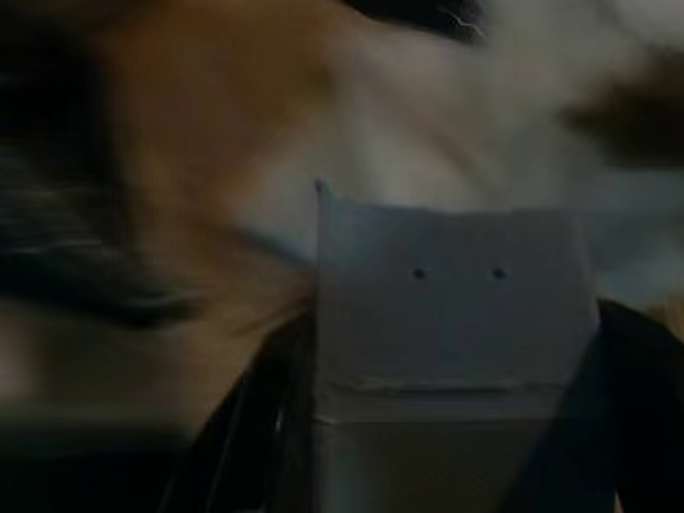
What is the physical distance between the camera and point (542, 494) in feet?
0.28

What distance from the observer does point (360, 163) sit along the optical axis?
0.23m

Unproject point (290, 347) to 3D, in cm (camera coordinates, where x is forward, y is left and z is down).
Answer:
(9.2, 0.7, 1.3)

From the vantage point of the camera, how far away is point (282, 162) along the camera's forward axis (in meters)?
0.25

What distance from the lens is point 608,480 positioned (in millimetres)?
86

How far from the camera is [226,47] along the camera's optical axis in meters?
0.28

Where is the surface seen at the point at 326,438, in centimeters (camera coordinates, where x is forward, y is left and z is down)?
(8.9, 0.2, 2.4)

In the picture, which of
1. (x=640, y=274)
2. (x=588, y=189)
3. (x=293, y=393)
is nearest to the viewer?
(x=293, y=393)

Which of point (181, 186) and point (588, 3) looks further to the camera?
point (181, 186)

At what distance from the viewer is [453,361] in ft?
0.30

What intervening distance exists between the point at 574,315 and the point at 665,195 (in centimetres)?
11.0

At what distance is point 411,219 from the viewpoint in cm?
10.5

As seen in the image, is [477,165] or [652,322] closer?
[652,322]

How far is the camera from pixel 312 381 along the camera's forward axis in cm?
9.2

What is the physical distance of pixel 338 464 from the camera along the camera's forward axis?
8.9cm

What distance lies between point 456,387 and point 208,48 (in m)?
0.23

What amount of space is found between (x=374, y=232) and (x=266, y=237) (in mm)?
136

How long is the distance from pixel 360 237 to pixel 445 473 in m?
0.04

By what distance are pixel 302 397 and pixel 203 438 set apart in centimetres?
1.4

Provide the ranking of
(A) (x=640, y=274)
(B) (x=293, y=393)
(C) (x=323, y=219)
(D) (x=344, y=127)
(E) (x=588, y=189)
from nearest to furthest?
1. (B) (x=293, y=393)
2. (C) (x=323, y=219)
3. (A) (x=640, y=274)
4. (E) (x=588, y=189)
5. (D) (x=344, y=127)

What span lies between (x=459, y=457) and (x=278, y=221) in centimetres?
16.2

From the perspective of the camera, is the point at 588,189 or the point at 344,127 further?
the point at 344,127

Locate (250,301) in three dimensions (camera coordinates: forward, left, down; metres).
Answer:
(0.227, 0.031, 0.015)
